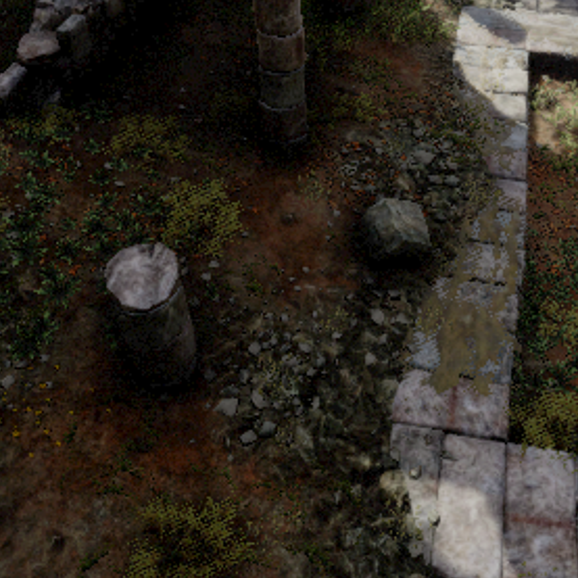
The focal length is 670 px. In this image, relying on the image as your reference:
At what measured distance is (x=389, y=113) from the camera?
9526mm

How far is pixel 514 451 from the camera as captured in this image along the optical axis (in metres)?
6.51

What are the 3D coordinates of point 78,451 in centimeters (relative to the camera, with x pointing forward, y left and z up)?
(638, 173, -129)

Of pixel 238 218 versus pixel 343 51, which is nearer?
pixel 238 218

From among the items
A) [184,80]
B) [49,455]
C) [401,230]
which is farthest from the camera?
[184,80]

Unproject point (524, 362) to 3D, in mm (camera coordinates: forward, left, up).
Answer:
(7300, -2597, -765)

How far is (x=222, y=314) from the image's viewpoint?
730 cm

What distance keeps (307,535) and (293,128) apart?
4.58m

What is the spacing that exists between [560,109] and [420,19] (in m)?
2.92

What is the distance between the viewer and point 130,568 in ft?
19.0

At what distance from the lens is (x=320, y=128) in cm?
910

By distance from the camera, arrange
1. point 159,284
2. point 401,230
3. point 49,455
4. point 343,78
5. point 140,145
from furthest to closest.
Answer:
point 343,78
point 140,145
point 401,230
point 49,455
point 159,284

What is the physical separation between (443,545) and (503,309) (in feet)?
8.48

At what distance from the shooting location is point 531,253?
818 cm

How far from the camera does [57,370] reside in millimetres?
6747

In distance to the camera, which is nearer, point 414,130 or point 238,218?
point 238,218

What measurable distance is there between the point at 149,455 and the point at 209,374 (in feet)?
2.88

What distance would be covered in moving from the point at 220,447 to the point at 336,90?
5.52 meters

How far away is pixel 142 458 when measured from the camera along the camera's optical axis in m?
6.39

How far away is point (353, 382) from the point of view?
700 centimetres

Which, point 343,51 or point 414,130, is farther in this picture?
point 343,51

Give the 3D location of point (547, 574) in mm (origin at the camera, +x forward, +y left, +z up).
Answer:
(5880, -2193, -2323)

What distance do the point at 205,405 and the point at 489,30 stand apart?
27.1 feet
